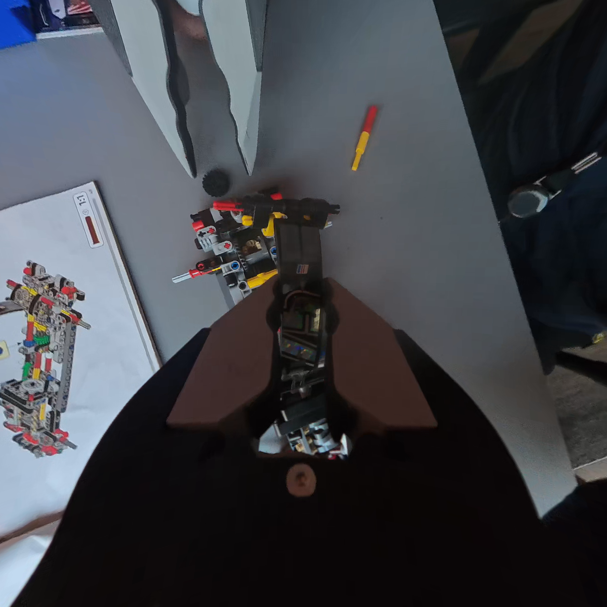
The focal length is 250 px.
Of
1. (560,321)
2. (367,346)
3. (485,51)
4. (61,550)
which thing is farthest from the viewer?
(485,51)

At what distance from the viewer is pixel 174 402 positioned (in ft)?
0.23

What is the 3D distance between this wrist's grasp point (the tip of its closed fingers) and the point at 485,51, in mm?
471

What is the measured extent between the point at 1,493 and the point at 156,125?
0.33 metres

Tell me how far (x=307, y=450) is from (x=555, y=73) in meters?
0.34

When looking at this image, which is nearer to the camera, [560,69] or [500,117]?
[560,69]

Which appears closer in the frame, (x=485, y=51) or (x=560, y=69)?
(x=560, y=69)

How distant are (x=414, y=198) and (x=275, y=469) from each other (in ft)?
0.79

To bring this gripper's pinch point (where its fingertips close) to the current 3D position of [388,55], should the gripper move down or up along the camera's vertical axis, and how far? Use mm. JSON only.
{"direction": "up", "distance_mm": 206}

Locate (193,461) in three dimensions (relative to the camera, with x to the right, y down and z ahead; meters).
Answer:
(-0.024, 0.035, 0.056)

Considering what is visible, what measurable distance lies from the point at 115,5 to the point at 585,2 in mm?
327

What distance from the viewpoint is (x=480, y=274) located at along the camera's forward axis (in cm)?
23.0

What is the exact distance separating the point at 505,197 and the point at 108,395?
0.40 m

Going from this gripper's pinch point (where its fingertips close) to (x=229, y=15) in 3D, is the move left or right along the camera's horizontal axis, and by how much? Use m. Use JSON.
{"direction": "left", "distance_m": 0.042}

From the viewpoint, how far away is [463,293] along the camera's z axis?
22.9 cm

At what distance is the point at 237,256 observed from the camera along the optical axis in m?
0.20

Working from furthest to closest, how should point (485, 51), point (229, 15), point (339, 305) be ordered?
1. point (485, 51)
2. point (229, 15)
3. point (339, 305)

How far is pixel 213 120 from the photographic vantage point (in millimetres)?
218

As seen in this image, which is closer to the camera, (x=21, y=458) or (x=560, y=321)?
(x=21, y=458)

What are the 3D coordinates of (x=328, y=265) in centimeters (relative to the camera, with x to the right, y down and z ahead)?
(2.2, -3.3, 22.3)

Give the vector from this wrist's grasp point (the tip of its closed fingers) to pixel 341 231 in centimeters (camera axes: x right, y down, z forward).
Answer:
(3.4, -4.9, 7.2)

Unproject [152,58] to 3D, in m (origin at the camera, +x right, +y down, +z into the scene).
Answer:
(-0.091, -0.148, 0.154)

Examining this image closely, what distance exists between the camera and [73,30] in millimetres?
213

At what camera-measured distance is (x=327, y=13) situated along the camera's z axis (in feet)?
0.73

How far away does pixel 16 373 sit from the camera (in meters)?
0.21

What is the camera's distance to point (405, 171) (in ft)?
0.74

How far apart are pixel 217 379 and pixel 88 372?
8.11 inches
